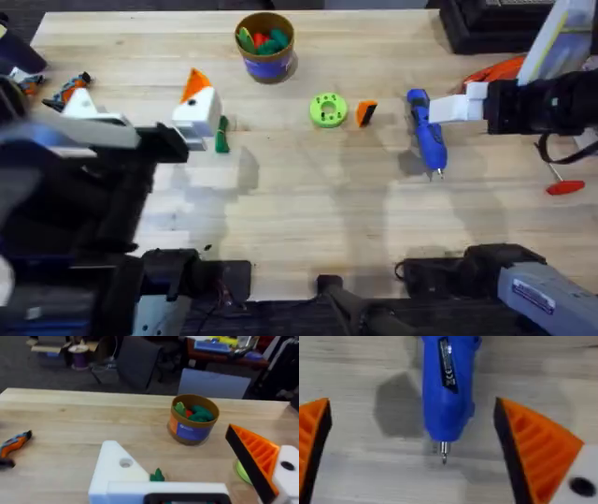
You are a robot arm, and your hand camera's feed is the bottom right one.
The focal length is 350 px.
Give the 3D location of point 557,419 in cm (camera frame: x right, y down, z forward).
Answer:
(10.8, -0.2, 36.2)

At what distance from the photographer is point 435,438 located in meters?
0.328

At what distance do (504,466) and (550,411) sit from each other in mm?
73

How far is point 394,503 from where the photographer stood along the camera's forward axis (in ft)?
1.231

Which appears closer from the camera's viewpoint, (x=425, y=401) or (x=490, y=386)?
(x=425, y=401)

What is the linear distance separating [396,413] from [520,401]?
0.126 m

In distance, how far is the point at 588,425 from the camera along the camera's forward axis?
365mm

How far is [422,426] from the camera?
360mm

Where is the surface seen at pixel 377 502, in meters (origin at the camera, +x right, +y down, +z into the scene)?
(-0.077, 0.089, 0.375)

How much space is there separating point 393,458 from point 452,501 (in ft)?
0.252

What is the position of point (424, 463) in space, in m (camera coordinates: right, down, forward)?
(-0.026, 0.045, 0.368)

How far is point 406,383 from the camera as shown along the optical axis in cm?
35.1

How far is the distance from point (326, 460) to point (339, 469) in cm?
1.7

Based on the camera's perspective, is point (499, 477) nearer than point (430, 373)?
No

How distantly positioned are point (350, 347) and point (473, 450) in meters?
0.164

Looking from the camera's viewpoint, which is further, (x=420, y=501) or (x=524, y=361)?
(x=420, y=501)

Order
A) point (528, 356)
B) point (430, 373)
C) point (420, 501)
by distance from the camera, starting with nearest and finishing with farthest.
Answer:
point (430, 373), point (528, 356), point (420, 501)

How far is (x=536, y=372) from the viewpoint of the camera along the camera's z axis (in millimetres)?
353

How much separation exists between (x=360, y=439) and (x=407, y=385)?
0.077m

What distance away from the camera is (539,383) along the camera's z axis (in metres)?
0.355

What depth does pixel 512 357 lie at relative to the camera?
1.144 feet

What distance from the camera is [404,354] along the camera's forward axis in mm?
345

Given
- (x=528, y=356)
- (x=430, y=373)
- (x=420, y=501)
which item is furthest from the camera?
(x=420, y=501)
